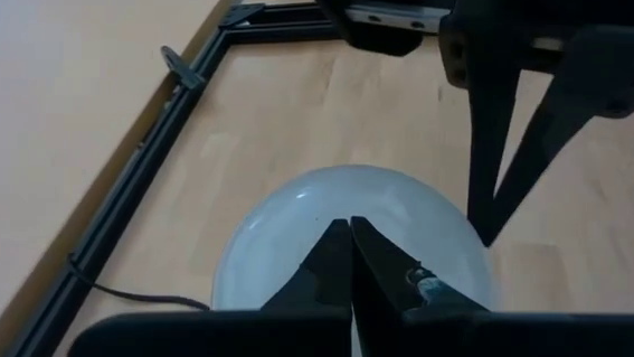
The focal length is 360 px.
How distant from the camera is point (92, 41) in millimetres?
491

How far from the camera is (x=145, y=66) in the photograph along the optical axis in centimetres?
43.7

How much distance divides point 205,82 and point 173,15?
14.9 centimetres

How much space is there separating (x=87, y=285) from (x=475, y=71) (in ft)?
1.073

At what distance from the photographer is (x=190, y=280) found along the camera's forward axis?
293mm

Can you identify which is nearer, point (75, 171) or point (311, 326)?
point (311, 326)

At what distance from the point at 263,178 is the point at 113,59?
284mm

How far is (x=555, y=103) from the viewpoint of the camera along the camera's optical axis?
0.128 m

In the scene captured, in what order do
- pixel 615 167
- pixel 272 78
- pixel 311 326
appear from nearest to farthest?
1. pixel 311 326
2. pixel 615 167
3. pixel 272 78

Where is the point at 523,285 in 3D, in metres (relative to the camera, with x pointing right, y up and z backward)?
(0.142, -0.074, -0.248)

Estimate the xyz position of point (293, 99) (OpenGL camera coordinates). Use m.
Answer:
(-0.025, 0.085, -0.388)

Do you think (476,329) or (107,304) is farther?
(107,304)

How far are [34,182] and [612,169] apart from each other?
0.527 m

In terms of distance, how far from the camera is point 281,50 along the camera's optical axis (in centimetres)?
43.6

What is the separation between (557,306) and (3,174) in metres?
0.517

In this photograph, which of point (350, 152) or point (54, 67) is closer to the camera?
point (350, 152)

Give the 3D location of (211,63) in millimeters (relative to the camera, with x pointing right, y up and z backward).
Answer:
(-129, 141, -440)

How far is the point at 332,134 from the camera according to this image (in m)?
0.353

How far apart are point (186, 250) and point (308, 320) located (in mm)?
299

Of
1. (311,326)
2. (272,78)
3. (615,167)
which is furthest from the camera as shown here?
(272,78)

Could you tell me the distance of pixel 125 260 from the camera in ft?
1.028

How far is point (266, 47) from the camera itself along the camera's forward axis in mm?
444

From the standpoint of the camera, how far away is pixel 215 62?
44.5cm
